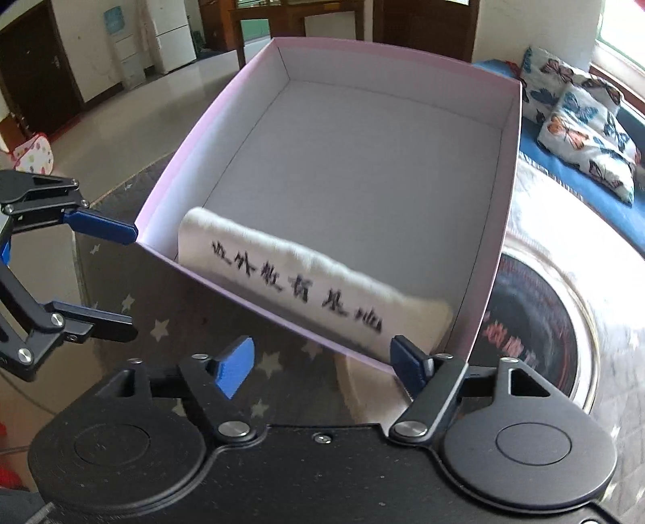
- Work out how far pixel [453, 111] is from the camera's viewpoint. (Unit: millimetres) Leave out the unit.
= 350
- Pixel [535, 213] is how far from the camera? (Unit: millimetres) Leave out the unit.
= 380
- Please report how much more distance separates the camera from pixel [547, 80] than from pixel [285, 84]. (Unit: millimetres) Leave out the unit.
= 614
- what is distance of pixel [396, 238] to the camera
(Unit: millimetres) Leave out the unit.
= 321
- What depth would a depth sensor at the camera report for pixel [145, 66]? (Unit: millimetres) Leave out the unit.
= 3262
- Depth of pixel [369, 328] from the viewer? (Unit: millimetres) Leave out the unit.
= 253
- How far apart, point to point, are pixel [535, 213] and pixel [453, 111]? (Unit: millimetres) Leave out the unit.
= 203
